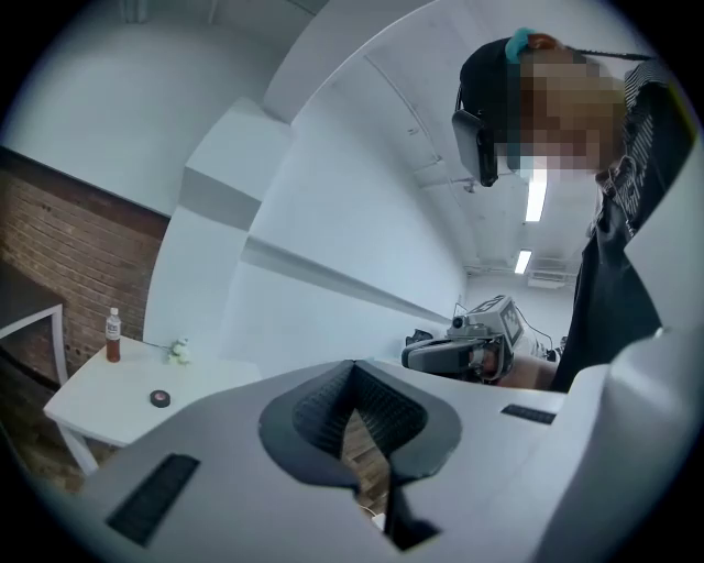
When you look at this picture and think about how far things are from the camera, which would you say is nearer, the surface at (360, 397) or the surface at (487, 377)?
That would be the surface at (360, 397).
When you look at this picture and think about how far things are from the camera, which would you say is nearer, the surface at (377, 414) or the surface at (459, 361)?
That would be the surface at (377, 414).
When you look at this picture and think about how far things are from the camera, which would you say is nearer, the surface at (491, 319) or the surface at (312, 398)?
That would be the surface at (312, 398).
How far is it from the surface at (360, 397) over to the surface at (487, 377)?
About 8.2 inches, straight-line.
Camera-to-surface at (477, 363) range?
7.0 inches from the camera.
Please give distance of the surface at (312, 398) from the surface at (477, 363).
My estimate is 8.6 inches.
